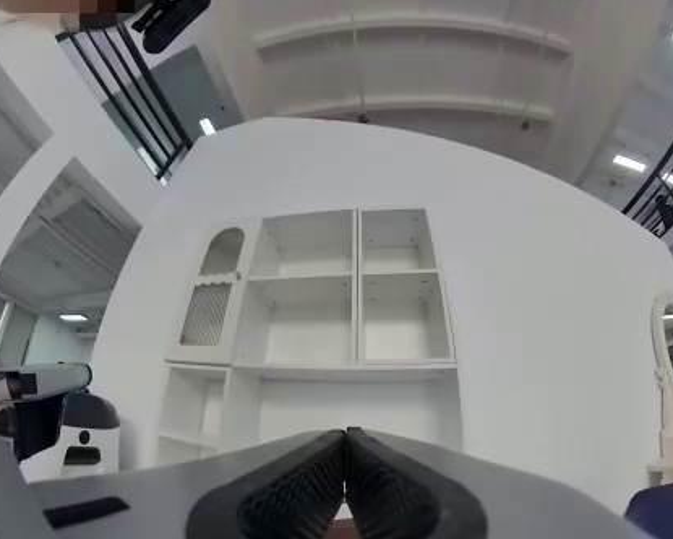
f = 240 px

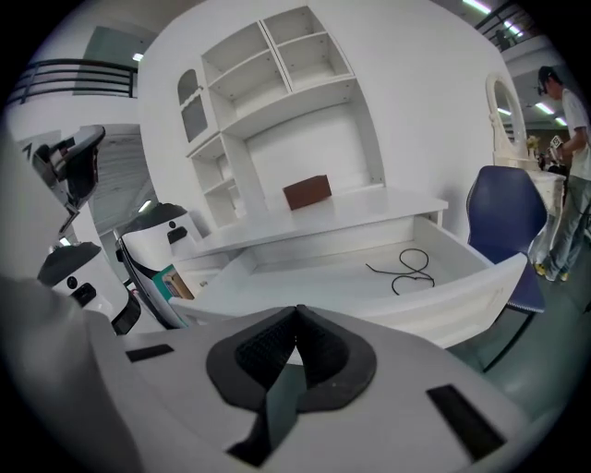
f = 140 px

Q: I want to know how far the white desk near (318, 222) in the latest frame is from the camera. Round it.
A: The camera is 0.3 m from the white desk near (318, 222) in the latest frame.
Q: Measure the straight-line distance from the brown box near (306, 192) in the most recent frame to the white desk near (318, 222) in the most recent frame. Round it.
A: Estimated: 0.3 m.
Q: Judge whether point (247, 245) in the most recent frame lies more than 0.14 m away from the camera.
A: Yes
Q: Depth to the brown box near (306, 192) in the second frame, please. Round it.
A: Somewhere near 0.6 m.
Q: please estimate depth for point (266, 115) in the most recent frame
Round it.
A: Roughly 0.6 m from the viewpoint.
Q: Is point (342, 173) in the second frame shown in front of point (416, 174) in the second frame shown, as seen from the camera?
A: No
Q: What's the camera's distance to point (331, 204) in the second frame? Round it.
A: 0.5 m or so.
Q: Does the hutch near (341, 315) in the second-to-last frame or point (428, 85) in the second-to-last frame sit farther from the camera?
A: The farther one is point (428, 85) in the second-to-last frame.
